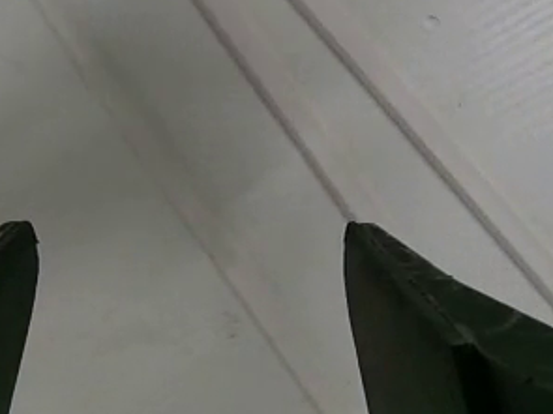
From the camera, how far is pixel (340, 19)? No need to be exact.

161 mm.

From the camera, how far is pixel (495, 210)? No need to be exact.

185 mm.

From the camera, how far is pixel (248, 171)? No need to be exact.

178 mm.

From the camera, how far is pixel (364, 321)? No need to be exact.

132 mm.

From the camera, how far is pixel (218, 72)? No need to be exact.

166 mm.

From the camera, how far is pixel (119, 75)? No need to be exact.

165 mm.

